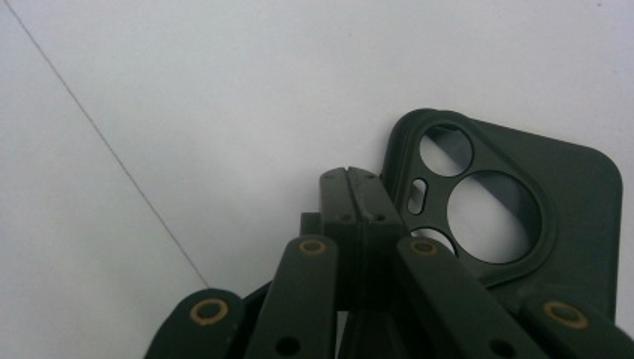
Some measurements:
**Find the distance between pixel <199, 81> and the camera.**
12.9 cm

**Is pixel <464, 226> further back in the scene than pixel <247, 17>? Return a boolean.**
False

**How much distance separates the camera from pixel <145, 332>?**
10.8 cm

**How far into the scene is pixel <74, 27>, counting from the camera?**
13.5 cm

